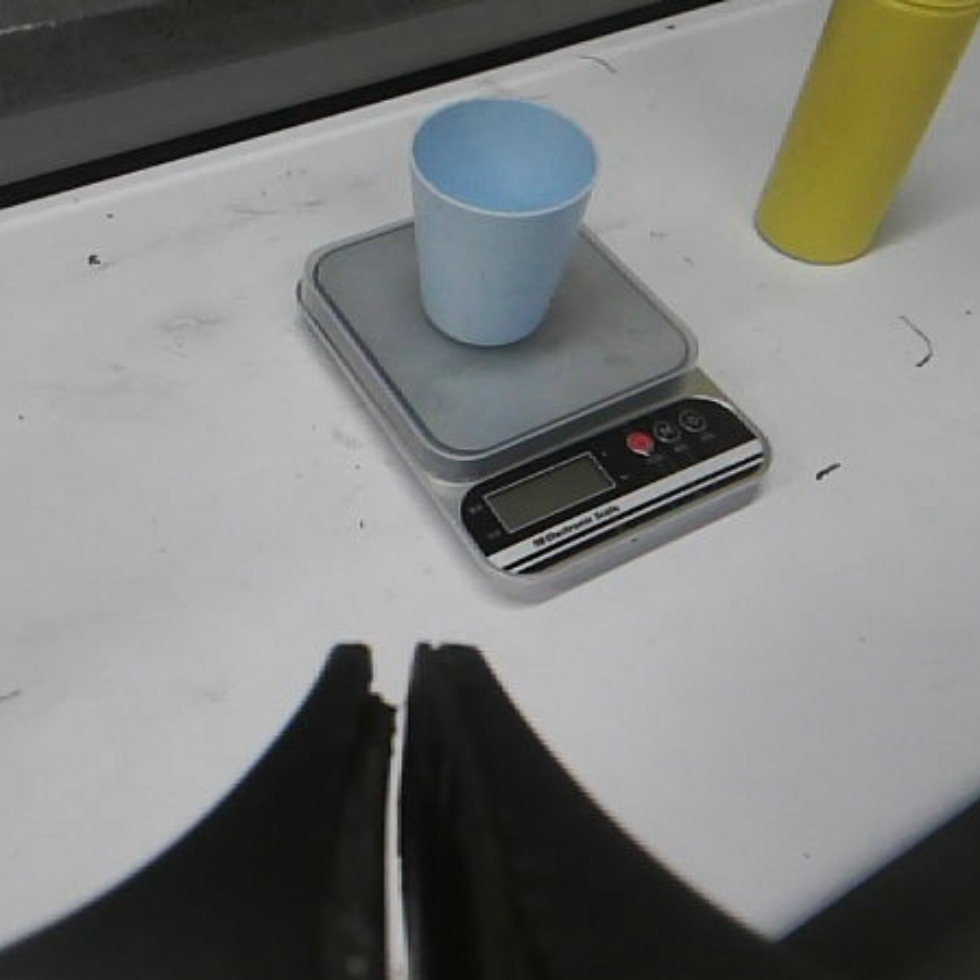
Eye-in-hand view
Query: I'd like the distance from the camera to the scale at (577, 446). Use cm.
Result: 45.9 centimeters
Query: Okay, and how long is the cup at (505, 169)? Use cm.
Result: 9.9 centimeters
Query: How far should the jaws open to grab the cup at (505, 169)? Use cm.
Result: 6.4 centimeters
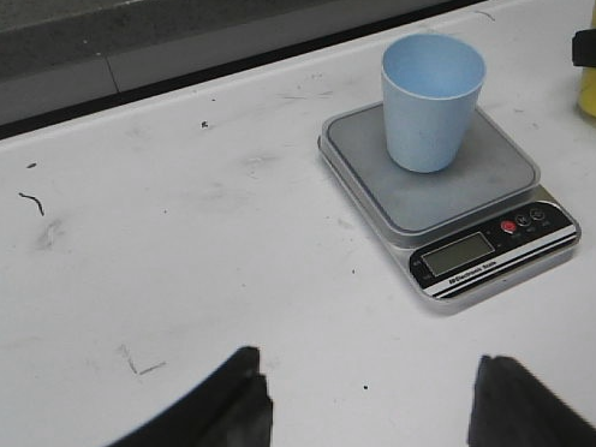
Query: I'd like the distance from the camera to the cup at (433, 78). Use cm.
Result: 45.6 centimeters
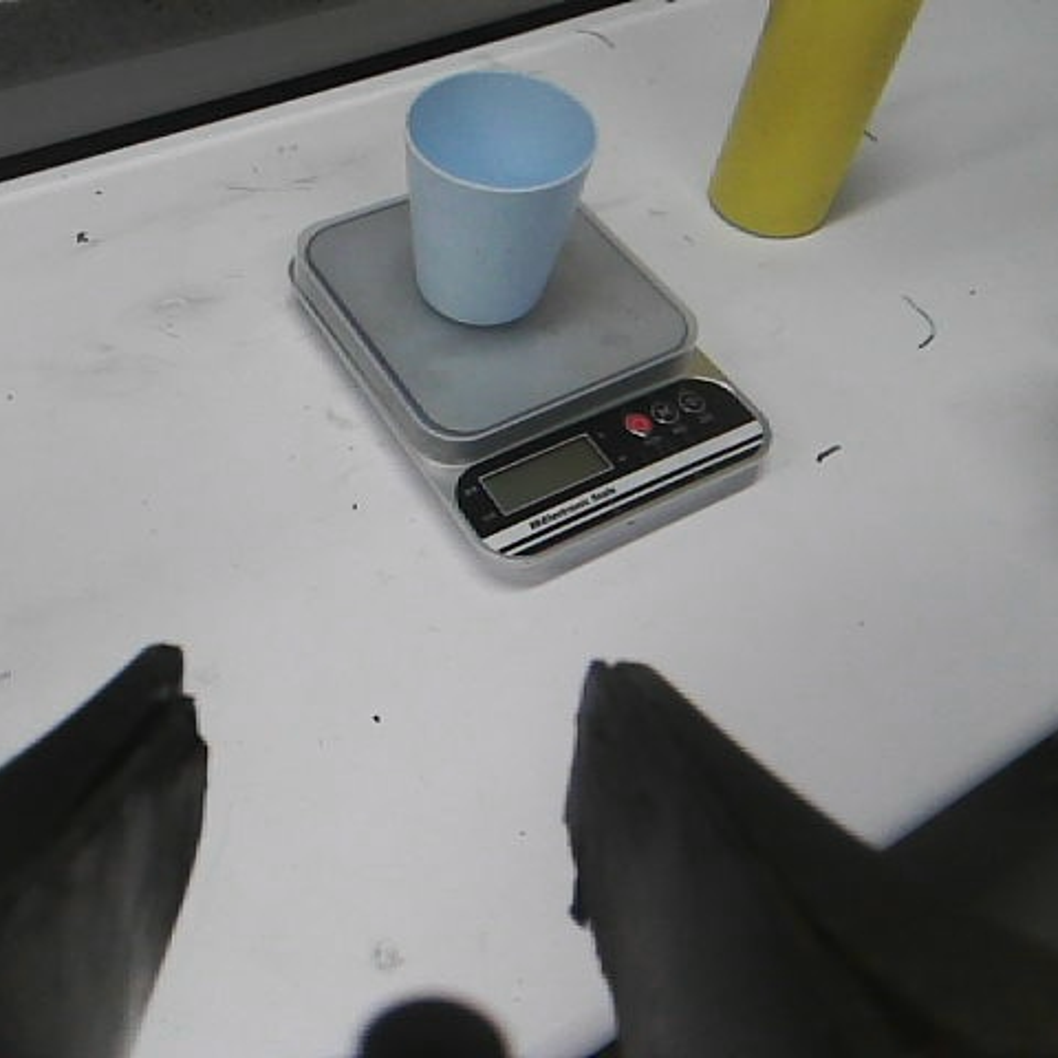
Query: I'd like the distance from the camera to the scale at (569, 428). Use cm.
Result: 45.6 centimeters
